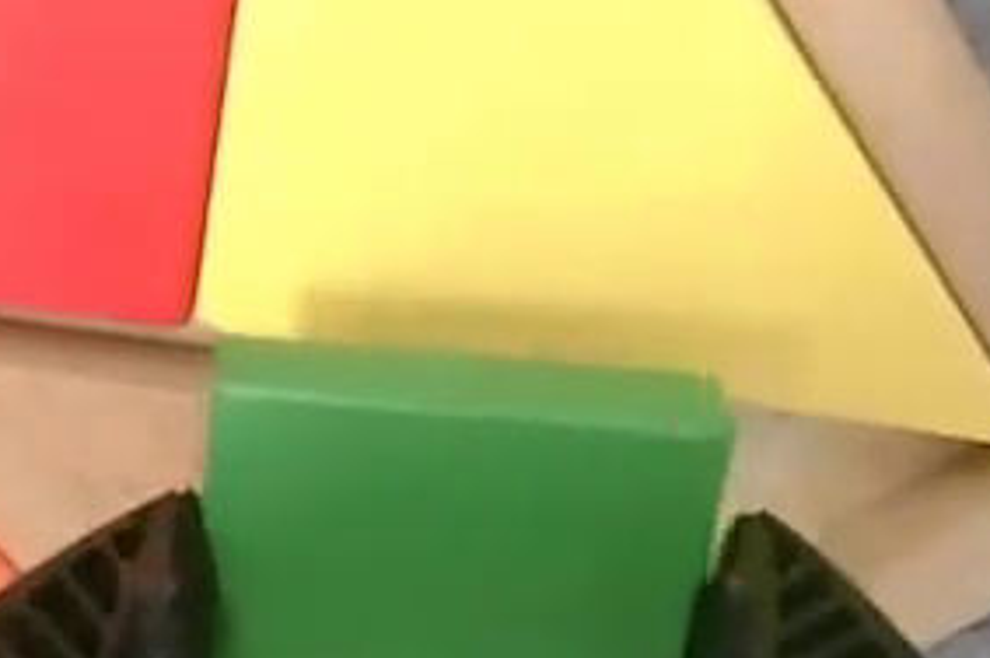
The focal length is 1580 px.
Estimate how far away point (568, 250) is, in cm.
13.3
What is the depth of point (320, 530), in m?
0.118
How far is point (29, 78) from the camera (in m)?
0.127
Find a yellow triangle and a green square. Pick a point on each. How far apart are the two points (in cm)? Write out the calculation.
Yellow triangle: at (529, 127), depth ≈ 12.8 cm
Green square: at (460, 540), depth ≈ 11.7 cm
Difference in the image plane ≈ 3.2 cm
Depth difference = 12.8 - 11.7 = 1.1 cm
Total distance = sqrt(difference in the image plane^2 + depth difference^2) = sqrt(3.2^2 + 1.1^2) = 3.4 cm
